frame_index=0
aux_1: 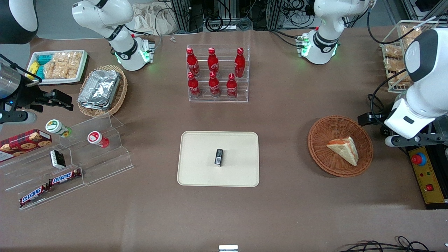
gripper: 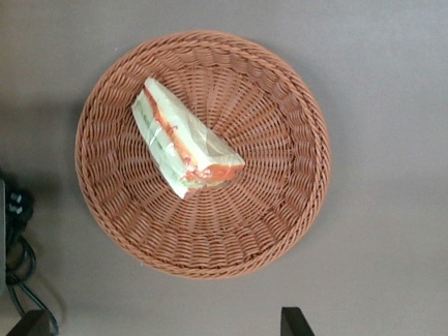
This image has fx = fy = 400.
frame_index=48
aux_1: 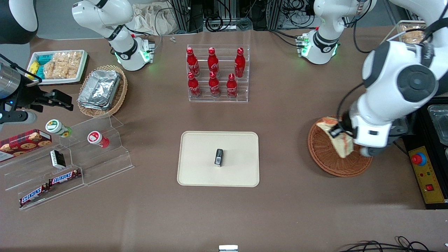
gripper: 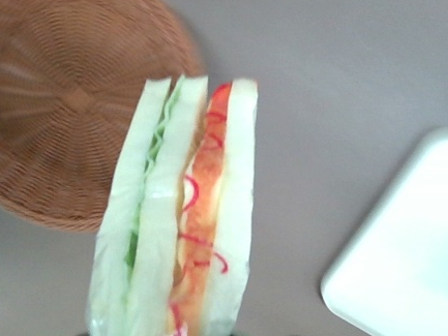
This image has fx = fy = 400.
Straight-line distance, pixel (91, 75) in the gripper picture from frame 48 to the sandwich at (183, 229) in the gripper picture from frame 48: 0.396 m.
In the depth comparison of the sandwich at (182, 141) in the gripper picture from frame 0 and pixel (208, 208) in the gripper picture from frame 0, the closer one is the sandwich at (182, 141) in the gripper picture from frame 0.
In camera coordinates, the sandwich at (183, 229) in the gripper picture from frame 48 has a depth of 0.112 m.
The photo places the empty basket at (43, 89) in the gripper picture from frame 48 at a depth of 0.465 m.
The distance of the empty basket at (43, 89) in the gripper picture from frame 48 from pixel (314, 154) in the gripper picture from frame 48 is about 0.327 m.
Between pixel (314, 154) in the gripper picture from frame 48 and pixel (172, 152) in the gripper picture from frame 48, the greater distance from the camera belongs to pixel (314, 154) in the gripper picture from frame 48.
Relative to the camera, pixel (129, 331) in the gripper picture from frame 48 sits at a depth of 0.100 m.
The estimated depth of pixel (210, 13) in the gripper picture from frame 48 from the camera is 0.441 m.
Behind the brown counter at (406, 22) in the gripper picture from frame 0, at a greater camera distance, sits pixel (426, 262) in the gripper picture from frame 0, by 0.078 m.
